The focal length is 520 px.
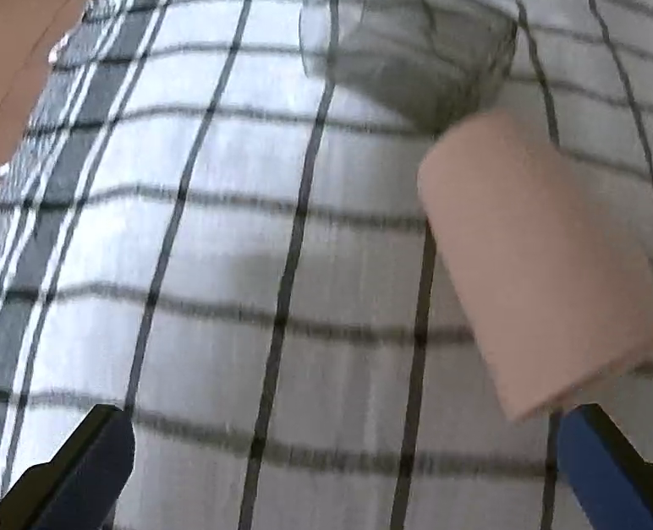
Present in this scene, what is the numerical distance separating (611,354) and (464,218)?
7.3 centimetres

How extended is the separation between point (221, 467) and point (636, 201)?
23.4 centimetres

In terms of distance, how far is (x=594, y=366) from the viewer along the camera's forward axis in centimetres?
13.6

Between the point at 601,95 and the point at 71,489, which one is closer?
the point at 71,489

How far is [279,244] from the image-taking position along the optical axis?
0.774ft

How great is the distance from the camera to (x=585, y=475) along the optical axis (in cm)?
9.0

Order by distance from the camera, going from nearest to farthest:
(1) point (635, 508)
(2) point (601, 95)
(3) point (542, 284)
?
(1) point (635, 508), (3) point (542, 284), (2) point (601, 95)

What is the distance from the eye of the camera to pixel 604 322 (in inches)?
5.51

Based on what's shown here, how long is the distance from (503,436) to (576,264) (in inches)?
3.22

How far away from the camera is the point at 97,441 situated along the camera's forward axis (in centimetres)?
9.0

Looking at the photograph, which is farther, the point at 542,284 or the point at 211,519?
the point at 211,519

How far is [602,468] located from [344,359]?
5.39 inches

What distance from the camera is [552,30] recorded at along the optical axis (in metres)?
0.284

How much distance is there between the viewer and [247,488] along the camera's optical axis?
0.636 feet

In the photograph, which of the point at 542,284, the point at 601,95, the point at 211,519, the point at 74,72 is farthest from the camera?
the point at 74,72

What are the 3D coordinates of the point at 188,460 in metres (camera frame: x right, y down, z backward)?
(-0.058, 0.081, -0.200)

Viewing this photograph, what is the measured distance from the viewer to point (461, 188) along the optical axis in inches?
7.30

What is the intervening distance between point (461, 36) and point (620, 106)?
0.116 meters

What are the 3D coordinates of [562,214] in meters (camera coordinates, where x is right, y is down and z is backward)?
(0.080, -0.017, -0.163)

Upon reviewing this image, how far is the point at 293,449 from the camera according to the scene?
0.654 feet

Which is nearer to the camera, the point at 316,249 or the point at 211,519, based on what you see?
the point at 211,519

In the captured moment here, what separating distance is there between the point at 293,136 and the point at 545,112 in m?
0.137

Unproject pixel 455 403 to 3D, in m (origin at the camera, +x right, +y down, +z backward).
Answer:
(0.052, 0.056, -0.202)
